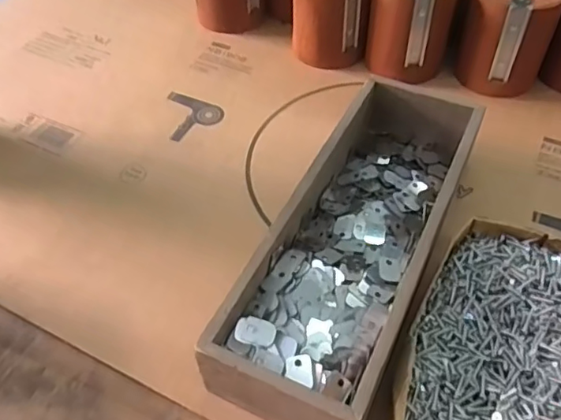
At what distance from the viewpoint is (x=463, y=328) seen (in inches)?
13.72

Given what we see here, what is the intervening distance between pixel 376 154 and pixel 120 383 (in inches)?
10.71

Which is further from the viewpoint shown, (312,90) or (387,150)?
(312,90)

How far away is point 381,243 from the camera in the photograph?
0.400 metres

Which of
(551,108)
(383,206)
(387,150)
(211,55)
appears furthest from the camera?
(211,55)

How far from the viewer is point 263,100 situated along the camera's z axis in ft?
1.794

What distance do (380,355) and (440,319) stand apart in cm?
6.1

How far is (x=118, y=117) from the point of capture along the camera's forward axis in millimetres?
527

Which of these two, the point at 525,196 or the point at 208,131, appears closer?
the point at 525,196

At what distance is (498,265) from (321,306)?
120mm

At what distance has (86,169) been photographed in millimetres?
485

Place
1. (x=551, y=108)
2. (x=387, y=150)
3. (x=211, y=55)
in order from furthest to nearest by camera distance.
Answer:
1. (x=211, y=55)
2. (x=551, y=108)
3. (x=387, y=150)

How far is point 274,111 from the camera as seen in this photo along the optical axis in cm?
53.9

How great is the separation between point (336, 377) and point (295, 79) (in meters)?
0.340

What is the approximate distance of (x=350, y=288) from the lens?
0.372 meters

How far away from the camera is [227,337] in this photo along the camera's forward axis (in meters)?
0.336

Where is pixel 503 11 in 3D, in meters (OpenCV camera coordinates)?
(0.195, -0.174, 0.483)

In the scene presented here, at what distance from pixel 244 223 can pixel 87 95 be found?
0.227m

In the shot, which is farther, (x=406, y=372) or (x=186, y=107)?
(x=186, y=107)

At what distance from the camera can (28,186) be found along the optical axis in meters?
0.472

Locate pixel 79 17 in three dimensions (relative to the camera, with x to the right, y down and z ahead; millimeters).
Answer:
(-236, -226, 645)

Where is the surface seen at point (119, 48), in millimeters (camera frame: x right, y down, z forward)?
(-177, -178, 607)

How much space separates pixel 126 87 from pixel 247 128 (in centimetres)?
13.6
